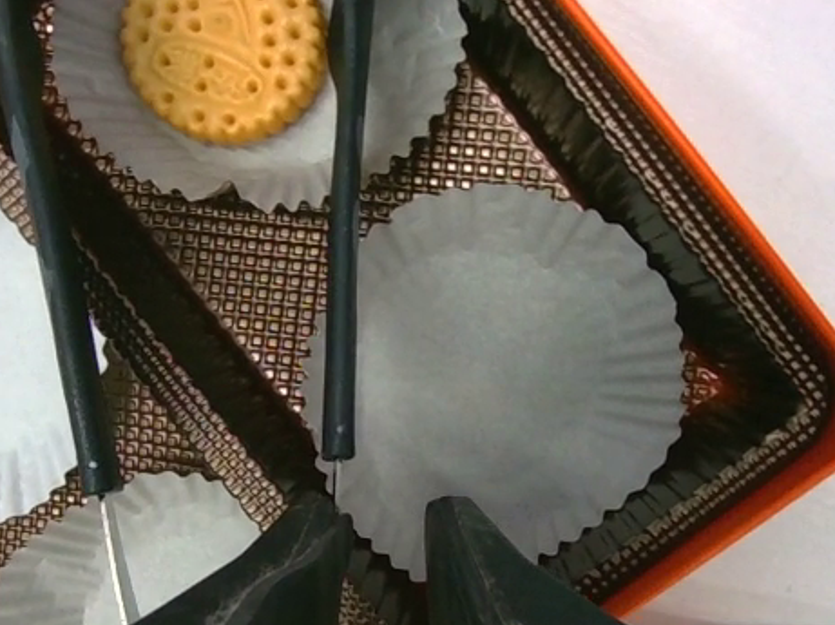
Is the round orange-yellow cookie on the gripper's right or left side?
Left!

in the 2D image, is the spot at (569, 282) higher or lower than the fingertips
Higher.

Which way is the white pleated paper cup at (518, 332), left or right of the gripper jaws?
Right!

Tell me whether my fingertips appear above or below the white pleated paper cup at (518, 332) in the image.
Below.

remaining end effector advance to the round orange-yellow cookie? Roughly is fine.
Approximately 98 mm.

